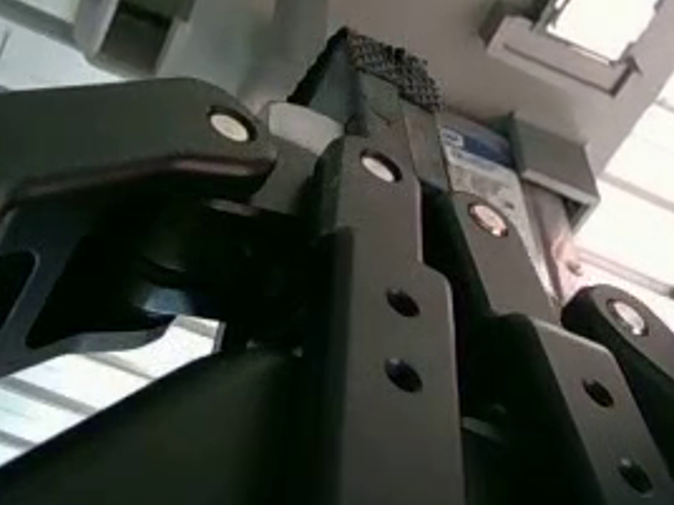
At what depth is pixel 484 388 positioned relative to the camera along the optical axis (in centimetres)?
11.0

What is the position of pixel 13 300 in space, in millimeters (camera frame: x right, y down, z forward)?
(-32, 5, 98)

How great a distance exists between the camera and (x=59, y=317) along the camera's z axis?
0.107 m

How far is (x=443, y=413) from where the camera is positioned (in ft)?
0.288

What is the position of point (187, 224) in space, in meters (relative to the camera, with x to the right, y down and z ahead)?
(-0.017, -0.003, 0.110)

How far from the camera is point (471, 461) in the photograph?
9.5 cm

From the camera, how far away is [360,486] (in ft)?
0.245

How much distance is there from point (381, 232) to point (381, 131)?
3.5 cm

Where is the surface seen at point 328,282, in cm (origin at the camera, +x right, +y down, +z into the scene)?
(-0.1, 0.3, 9.9)

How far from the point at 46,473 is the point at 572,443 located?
4.6cm

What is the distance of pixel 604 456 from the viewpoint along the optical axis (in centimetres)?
9.1

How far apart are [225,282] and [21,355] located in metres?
0.024

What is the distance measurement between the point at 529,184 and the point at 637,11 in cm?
7.3

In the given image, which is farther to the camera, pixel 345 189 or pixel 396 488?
pixel 345 189

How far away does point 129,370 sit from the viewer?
491 millimetres

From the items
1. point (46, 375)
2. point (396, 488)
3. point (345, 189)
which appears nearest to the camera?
point (396, 488)

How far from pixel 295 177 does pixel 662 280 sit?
0.365 meters

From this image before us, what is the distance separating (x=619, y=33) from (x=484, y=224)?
10.00 inches

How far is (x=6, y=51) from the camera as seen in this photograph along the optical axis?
0.387 meters

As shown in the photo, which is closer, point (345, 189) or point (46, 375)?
point (345, 189)

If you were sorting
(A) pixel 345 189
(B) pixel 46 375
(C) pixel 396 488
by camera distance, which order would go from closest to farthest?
(C) pixel 396 488 < (A) pixel 345 189 < (B) pixel 46 375

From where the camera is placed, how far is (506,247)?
0.128 meters
